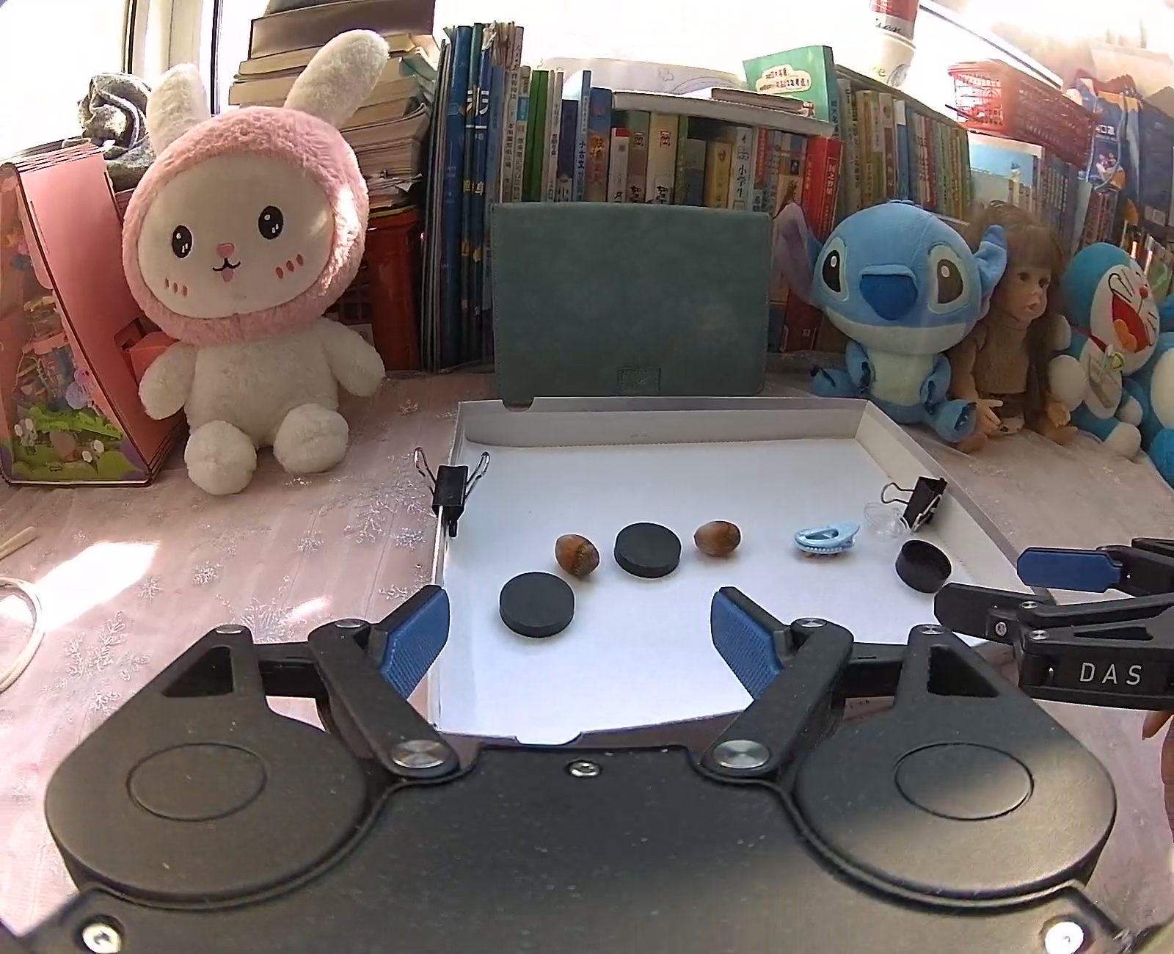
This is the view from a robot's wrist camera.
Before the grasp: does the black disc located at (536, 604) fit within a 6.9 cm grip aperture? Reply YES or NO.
YES
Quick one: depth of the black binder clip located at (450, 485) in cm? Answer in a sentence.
In this image, the depth of the black binder clip located at (450, 485) is roughly 26.3 cm.
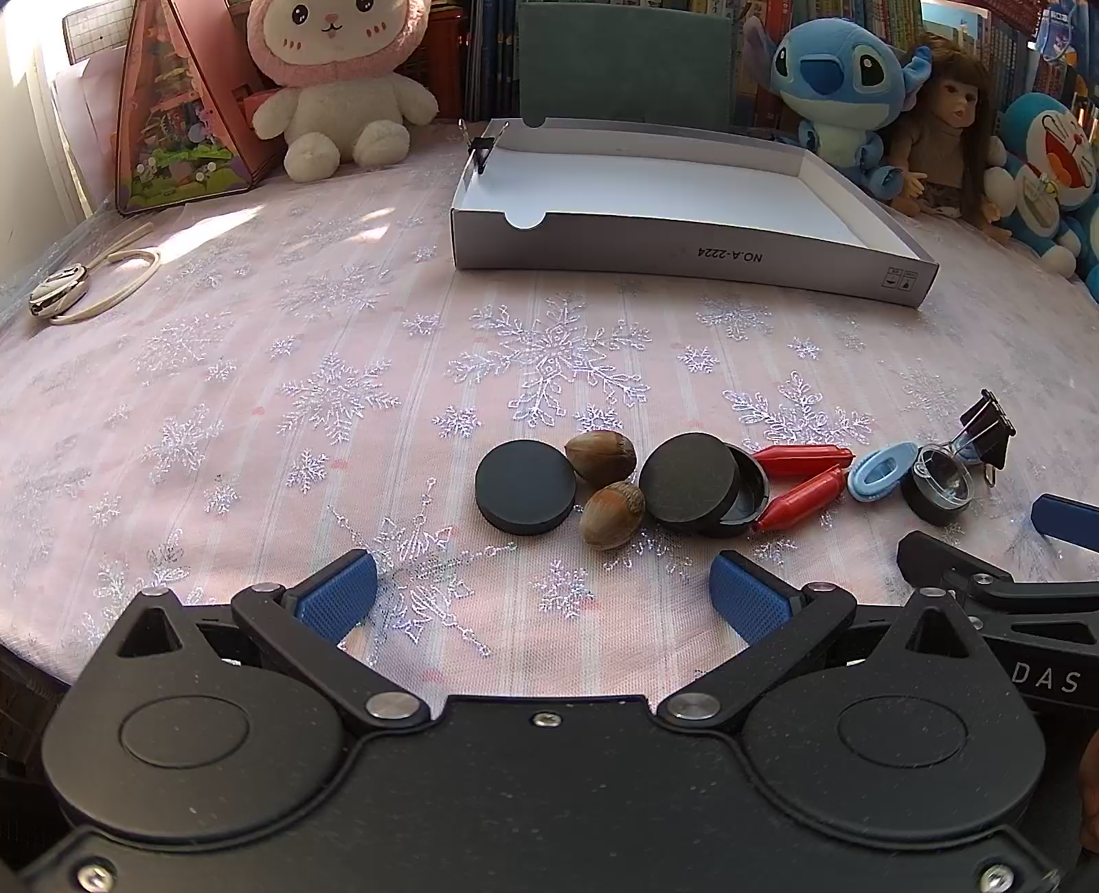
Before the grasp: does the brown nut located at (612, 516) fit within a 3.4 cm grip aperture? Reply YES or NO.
YES
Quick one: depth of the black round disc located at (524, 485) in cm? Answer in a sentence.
In this image, the depth of the black round disc located at (524, 485) is roughly 16.7 cm.
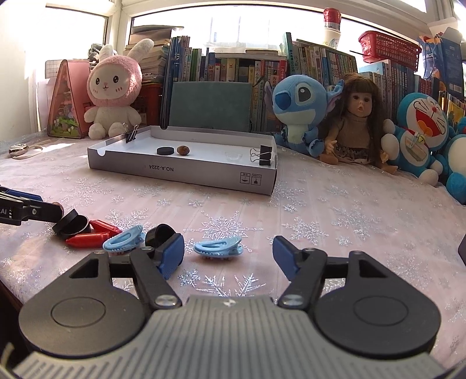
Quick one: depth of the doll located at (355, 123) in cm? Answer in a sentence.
In this image, the depth of the doll located at (355, 123) is roughly 44.5 cm.
